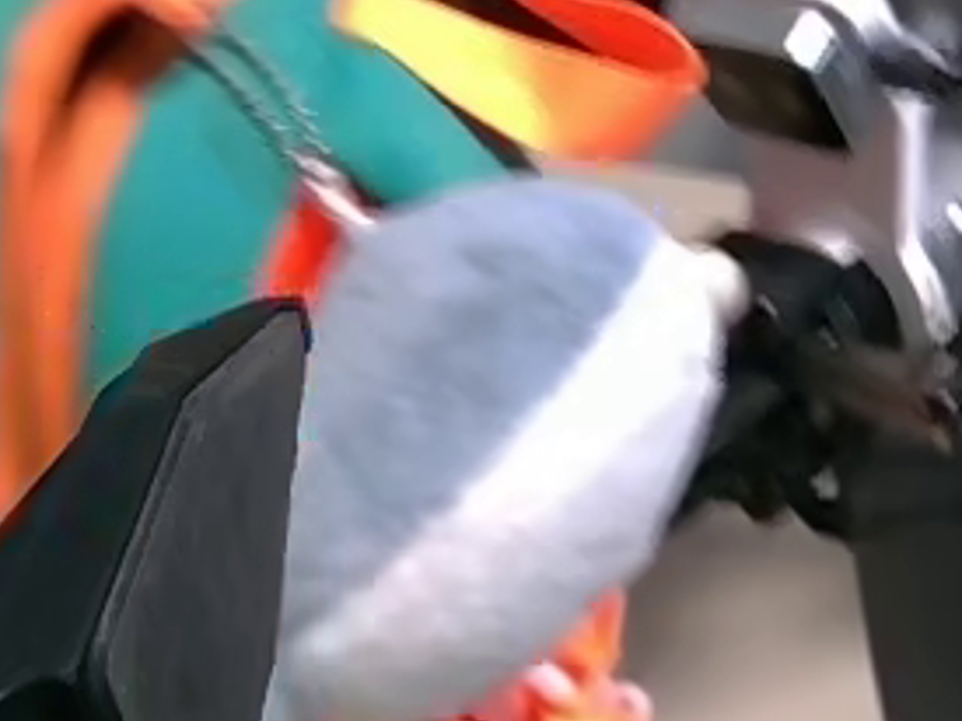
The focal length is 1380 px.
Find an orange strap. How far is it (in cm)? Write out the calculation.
Pixel: (592, 99)
Endpoints: (337, 5), (683, 104)
Size in the image = sqrt((683 - 337)**2 + (104 - 5)**2) = 360 px
Physical size ~ 7.2 cm
Distance = focal length * physical size / size in the image = 1380 * 7.2 / 360 = 27.6 cm
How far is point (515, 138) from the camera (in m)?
0.27
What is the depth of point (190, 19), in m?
0.24
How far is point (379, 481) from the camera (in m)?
0.19
